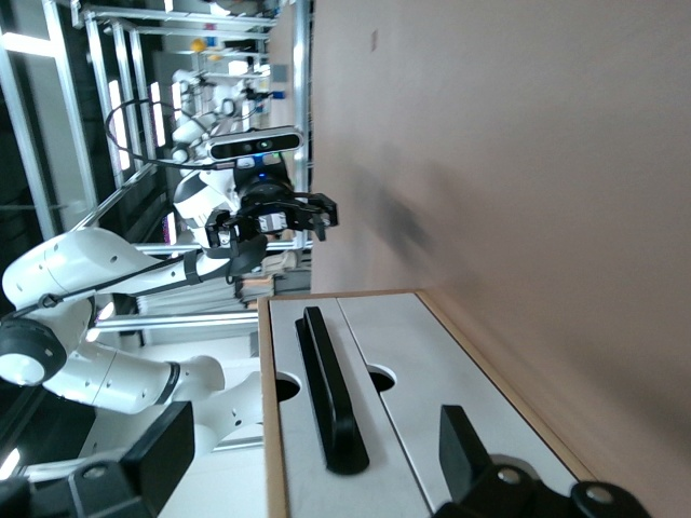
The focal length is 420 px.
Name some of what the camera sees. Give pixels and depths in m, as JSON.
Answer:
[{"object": "handle", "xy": [330, 394], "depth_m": 0.277}]

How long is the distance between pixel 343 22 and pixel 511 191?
0.701m

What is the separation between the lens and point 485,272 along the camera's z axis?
38.3 cm

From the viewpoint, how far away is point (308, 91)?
60.04 inches

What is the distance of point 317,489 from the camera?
0.795ft

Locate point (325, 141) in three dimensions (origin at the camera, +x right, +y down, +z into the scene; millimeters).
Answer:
(-63, -327, 1150)

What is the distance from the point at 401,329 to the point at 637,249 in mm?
239

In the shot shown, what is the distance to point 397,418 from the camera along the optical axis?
302 millimetres

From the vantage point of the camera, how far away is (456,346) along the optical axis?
15.72 inches

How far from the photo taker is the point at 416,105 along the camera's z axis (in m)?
0.518

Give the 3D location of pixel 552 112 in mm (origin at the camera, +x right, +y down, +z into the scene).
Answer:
(142, -103, 288)

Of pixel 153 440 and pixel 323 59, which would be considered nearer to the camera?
pixel 153 440

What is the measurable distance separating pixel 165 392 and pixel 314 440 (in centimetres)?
72.0

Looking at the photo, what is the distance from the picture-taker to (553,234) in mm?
293

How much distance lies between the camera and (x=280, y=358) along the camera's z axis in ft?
1.215

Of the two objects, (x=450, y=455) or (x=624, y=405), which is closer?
(x=450, y=455)

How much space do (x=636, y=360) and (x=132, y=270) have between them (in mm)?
654

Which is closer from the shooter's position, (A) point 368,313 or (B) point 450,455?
(B) point 450,455
